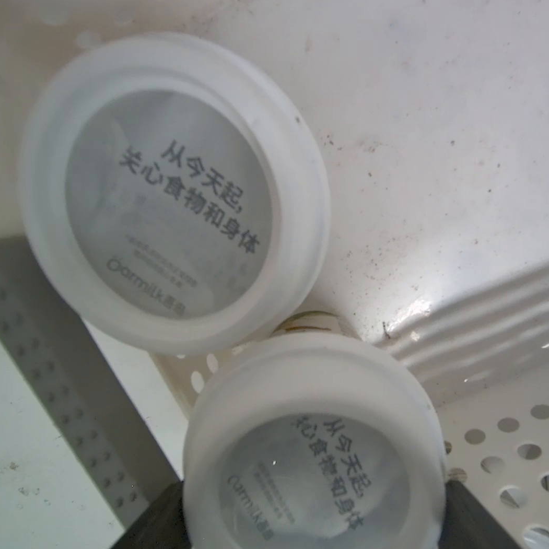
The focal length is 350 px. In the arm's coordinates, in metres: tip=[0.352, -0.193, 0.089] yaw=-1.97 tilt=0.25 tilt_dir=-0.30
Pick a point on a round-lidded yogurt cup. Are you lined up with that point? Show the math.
Round-lidded yogurt cup: pixel (312, 472)
Going straight down, the gripper lands at: (317, 497)
Offset right in the image ≈ -0.001 m
Offset up in the image ≈ 0.013 m
Image right, in the arm's axes = (cos(yaw), sin(yaw)) = (cos(-1.97), sin(-1.97)) = (-0.389, -0.921)
Image up, in the arm's axes = (-sin(yaw), cos(yaw)) = (0.921, -0.389)
Move = offset right × image right + offset up × image up = -0.001 × (-0.389, -0.921) + 0.013 × (0.921, -0.389) = (0.012, -0.004) m
New position = tip + move = (0.352, -0.193) + (0.012, -0.004) = (0.364, -0.197) m
Length of the move = √(0.012² + (-0.004)²) = 0.013 m
Lined up (within 0.02 m)? 0.013 < 0.02, so yes
